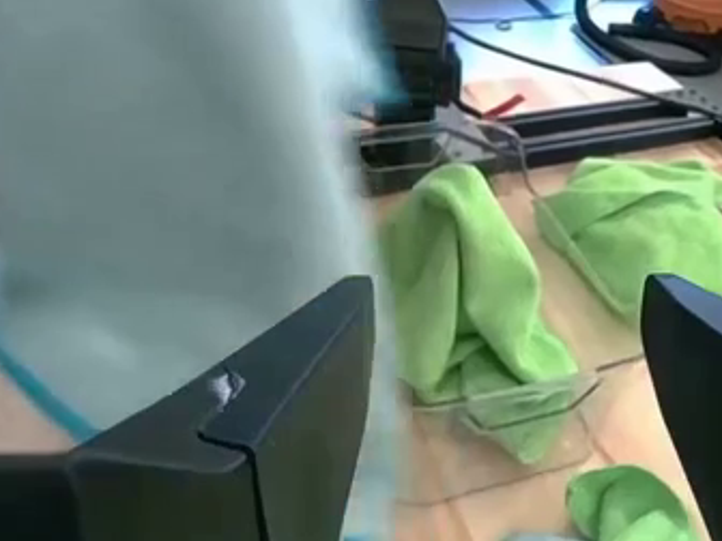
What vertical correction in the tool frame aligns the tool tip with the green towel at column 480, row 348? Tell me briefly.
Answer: Move 195 mm down.
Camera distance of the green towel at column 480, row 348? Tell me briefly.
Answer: 450 mm or so.
